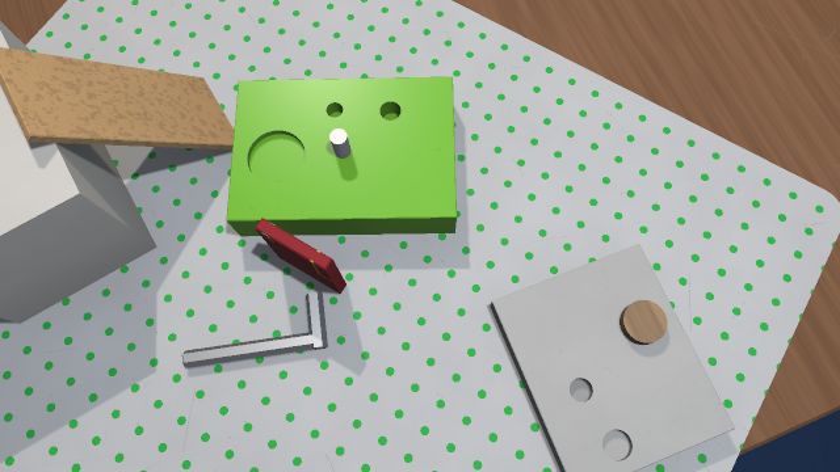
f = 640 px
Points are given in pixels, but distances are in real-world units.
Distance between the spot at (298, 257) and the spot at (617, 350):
17.1 cm
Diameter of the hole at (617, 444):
1.5 cm
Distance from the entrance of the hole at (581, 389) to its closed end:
0.6 cm
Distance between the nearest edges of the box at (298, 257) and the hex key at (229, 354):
0.5 cm
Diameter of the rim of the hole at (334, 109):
1.0 cm
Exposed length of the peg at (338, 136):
1.8 cm
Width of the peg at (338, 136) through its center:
0.9 cm
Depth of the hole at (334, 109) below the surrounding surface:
1.1 cm
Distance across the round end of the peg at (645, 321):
2.2 cm
